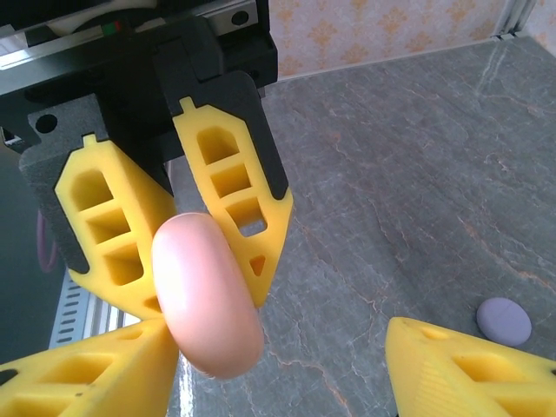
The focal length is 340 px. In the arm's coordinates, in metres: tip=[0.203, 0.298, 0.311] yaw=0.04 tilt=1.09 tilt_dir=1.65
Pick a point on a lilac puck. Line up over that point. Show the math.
Lilac puck: at (502, 321)
Where the gripper would land: below the image
Gap right in the image ≈ 0.205 m
Gap up in the image ≈ 0.082 m
Image right, in the arm's axes = (cos(yaw), sin(yaw)) = (cos(0.04), sin(0.04)) = (0.999, 0.040)
Image up, in the arm's axes = (-sin(yaw), cos(yaw)) = (-0.040, 0.999)
Move = gap right × image right + gap up × image up = 0.205 × (0.999, 0.040) + 0.082 × (-0.040, 0.999) = (0.202, 0.090) m
Goal = tip + move = (0.203, 0.298) + (0.202, 0.090) = (0.405, 0.388) m
Length of the move = √(0.202² + 0.090²) = 0.221 m
Lined up already (within 0.02 m)? 0.221 ≥ 0.02, so no
